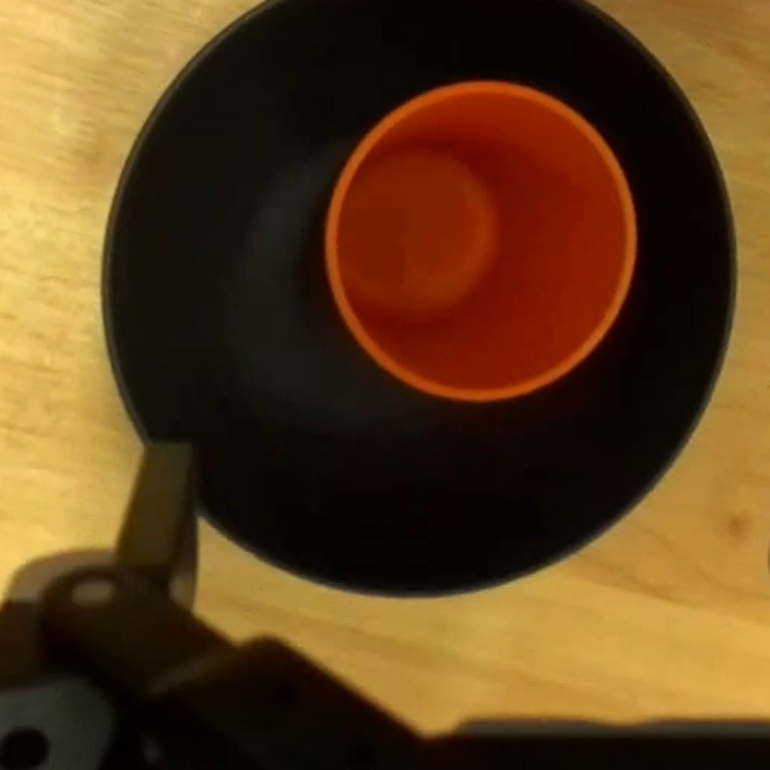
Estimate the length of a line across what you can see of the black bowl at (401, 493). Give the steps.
Physical size ≈ 17.7 cm
Opposite edges: (227, 30), (614, 520)
Apparent size = √((614 − 227)² + (520 − 30)²) = 624 px
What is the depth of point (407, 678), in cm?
38.6
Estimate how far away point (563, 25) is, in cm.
29.1
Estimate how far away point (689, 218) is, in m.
0.303
